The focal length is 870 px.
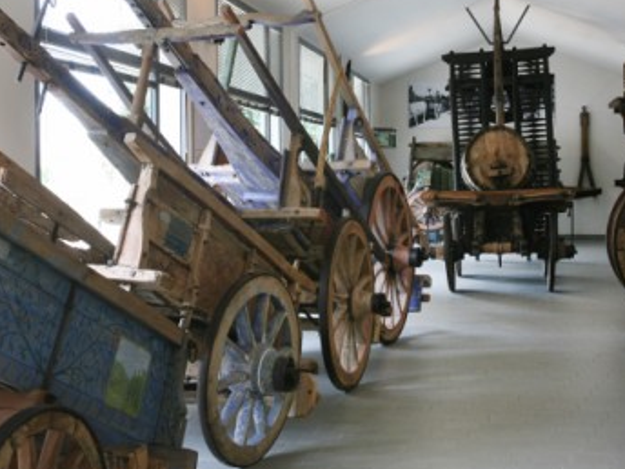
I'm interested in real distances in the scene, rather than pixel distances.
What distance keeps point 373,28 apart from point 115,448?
406 inches

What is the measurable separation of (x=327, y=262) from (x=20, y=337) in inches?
90.8

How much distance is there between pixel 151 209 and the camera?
9.50ft

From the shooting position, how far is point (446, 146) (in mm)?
14943

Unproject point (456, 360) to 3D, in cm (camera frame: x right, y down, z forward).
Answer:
(91, 79, 556)

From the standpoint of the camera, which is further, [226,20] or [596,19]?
[596,19]

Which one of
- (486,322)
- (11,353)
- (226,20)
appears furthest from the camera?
(486,322)

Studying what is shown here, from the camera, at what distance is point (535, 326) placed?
677 cm

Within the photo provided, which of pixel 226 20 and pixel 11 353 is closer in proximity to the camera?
pixel 11 353

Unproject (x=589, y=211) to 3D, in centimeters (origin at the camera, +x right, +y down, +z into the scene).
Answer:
(523, -44, 1656)

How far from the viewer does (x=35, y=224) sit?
3.26 metres

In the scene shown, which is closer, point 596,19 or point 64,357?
point 64,357

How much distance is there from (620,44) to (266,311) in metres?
11.7

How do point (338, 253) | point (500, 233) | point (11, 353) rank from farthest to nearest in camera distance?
point (500, 233) > point (338, 253) > point (11, 353)

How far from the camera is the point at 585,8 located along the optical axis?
11.8 meters

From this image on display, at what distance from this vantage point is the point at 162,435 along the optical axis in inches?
107

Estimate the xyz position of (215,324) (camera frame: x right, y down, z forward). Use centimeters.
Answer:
(-34, 32, 309)

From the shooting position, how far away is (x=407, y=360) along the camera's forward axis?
558 cm

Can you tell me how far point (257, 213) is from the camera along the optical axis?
406 centimetres

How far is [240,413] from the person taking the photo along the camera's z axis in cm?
366

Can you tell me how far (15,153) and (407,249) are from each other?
2.69 metres

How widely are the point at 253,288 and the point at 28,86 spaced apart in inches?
79.9

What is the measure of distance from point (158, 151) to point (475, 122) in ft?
23.1
